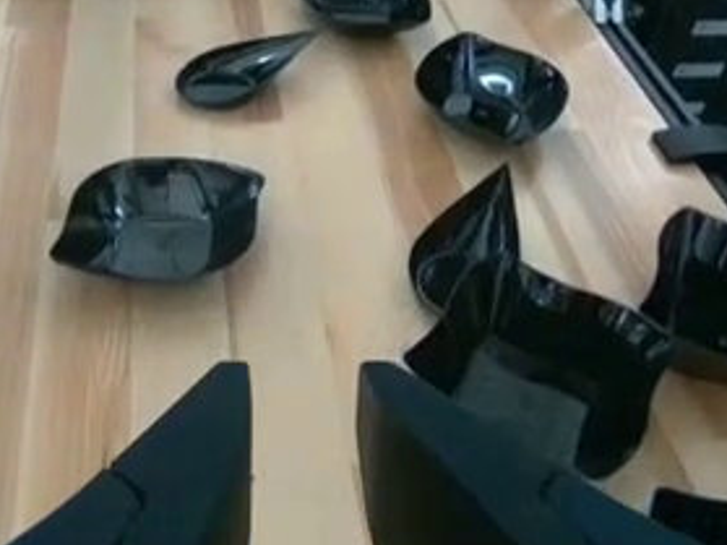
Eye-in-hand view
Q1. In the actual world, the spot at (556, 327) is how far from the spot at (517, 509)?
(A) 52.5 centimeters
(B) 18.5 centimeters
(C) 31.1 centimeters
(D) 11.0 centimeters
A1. C

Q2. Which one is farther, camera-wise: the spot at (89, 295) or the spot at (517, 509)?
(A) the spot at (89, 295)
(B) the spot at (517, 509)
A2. A

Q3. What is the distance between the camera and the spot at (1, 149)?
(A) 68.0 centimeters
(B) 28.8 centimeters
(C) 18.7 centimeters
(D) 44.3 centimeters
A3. D

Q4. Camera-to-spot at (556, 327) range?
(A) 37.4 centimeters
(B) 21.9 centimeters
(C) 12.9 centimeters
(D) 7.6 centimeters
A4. A

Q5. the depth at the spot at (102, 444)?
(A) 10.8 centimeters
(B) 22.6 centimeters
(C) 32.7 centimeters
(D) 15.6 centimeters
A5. C

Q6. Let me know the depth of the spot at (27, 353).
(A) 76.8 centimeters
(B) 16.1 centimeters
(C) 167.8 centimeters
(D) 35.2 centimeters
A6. D

